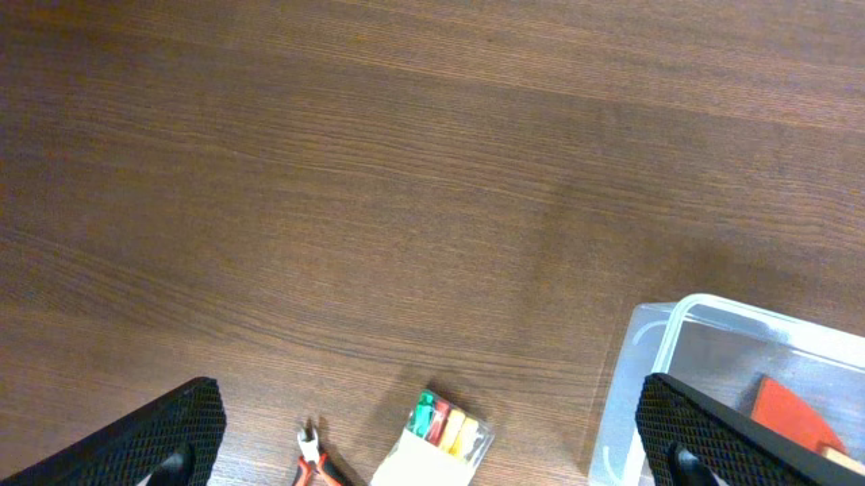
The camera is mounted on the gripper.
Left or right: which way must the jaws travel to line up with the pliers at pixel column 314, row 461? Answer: left
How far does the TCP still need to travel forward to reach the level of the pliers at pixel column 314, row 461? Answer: about 183 millimeters
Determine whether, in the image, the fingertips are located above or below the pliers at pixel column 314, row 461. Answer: above
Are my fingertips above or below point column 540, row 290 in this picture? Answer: below
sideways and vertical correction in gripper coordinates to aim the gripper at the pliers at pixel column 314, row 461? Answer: 102 millimeters to the left and 259 millimeters down
